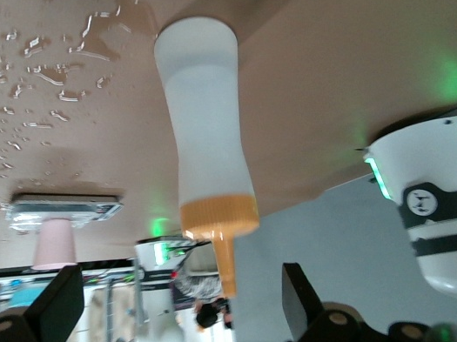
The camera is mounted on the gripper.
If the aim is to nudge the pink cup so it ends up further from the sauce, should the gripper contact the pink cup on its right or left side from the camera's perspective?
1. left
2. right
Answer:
2
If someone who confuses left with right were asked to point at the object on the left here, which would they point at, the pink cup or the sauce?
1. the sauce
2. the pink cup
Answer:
1
